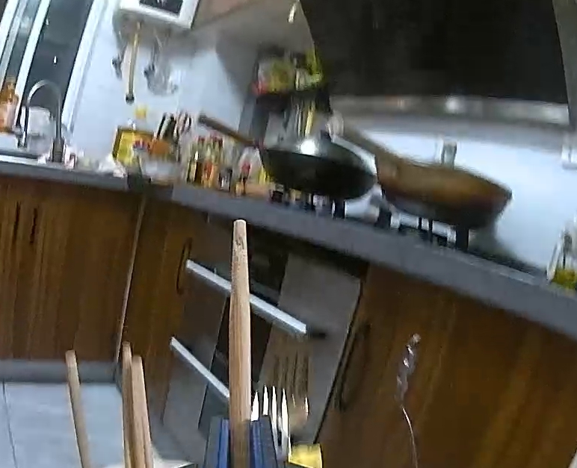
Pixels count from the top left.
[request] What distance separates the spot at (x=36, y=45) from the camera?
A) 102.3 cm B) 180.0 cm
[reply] B
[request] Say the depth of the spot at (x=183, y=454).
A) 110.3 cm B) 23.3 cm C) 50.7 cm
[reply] A
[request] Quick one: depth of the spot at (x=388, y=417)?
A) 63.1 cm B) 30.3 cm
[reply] A
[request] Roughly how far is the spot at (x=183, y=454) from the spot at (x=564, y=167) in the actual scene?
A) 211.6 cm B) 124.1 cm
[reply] B
